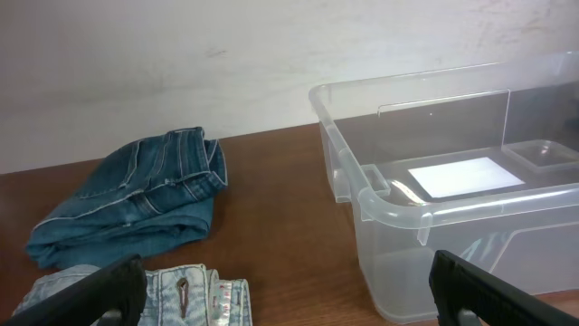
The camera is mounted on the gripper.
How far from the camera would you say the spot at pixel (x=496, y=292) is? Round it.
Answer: 3 in
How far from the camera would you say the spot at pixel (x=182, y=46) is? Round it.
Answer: 21 in
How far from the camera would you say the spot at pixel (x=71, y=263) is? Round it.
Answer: 13 in
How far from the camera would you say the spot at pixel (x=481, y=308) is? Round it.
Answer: 3 in
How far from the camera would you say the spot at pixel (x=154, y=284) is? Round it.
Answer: 9 in
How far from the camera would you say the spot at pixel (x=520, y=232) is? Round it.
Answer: 8 in
